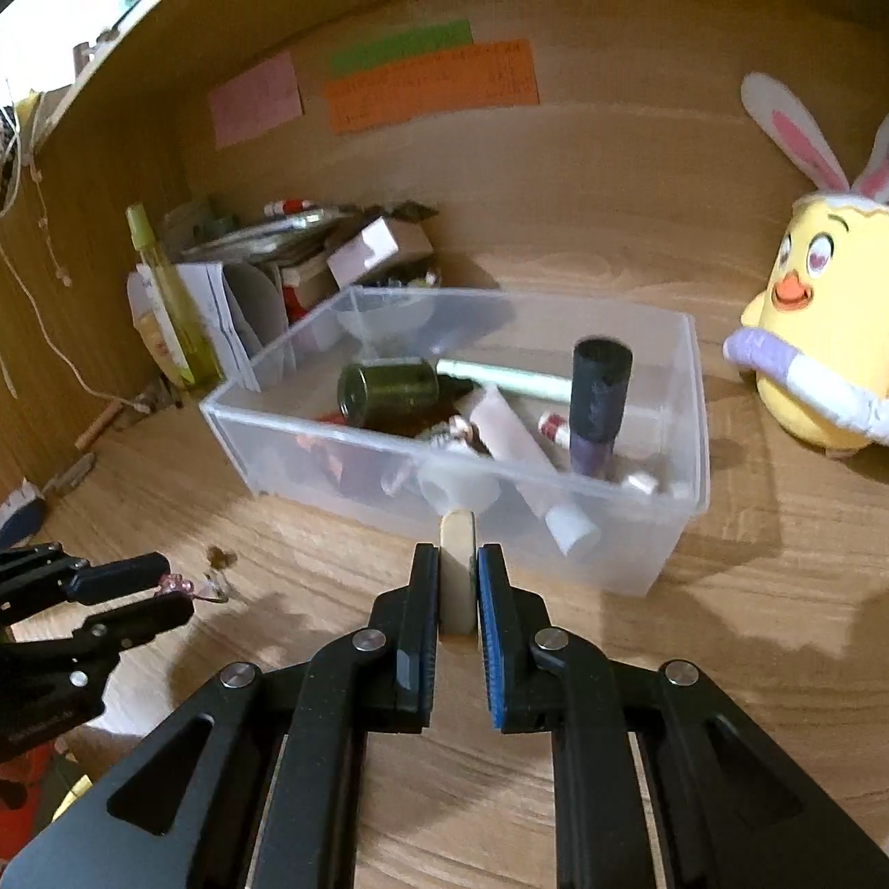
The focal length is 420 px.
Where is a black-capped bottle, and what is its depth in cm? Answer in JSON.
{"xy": [600, 404], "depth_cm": 17.4}
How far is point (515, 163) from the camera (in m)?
0.296
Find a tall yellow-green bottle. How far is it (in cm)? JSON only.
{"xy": [169, 295], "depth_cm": 31.7}
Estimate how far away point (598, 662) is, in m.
0.070
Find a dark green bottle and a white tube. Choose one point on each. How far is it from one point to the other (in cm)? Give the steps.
Dark green bottle: pixel (392, 390), depth: about 24.8 cm
White tube: pixel (515, 445), depth: about 24.4 cm
Offset across the image: about 7.9 cm
Depth offset = 24.8 - 24.4 = 0.4 cm
Distance = sqrt(offset across the image^2 + depth offset^2) = sqrt(7.9^2 + 0.4^2) = 7.9 cm
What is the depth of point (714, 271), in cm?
28.6
